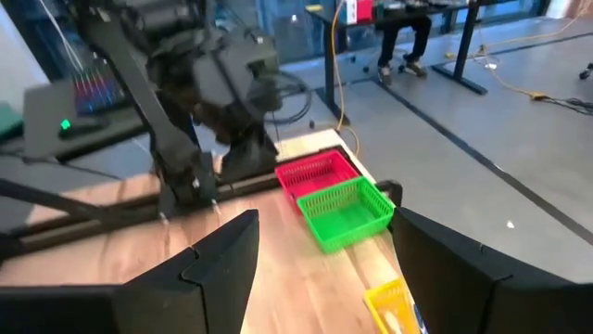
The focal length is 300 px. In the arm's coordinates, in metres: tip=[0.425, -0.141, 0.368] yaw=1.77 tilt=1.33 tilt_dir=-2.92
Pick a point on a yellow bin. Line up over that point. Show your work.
Yellow bin: at (387, 298)
Spot straight below the gripper: below the picture
Offset right in the picture ~ 0.083 m
Offset up in the picture ~ 0.167 m
Picture right, in the arm's axes = (cos(yaw), sin(yaw)) = (cos(1.77), sin(1.77)) = (-0.198, 0.980)
Picture up, in the arm's axes = (-sin(yaw), cos(yaw)) = (-0.980, -0.198)
Move = offset right * picture right + offset up * picture up = 0.083 * (-0.198, 0.980) + 0.167 * (-0.980, -0.198) = (-0.180, 0.048) m
New position = tip + move = (0.425, -0.141) + (-0.180, 0.048) = (0.245, -0.093) m
Distance to move = sqrt((-0.180)**2 + 0.048**2) = 0.186 m
Lined up to begin with (within 0.02 m)? 0.186 >= 0.02, so no
